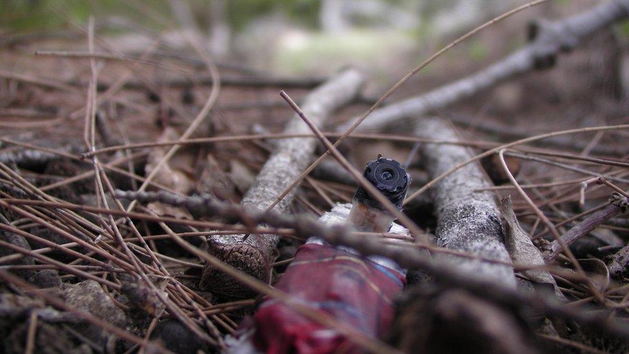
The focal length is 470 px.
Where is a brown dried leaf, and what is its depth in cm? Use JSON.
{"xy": [523, 247], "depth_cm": 10.7}
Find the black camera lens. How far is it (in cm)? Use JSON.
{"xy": [385, 182], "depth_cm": 10.3}
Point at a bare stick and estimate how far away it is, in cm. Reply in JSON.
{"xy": [274, 184], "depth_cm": 13.2}
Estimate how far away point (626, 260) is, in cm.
11.2
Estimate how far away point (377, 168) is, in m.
0.105
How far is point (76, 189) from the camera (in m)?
0.135
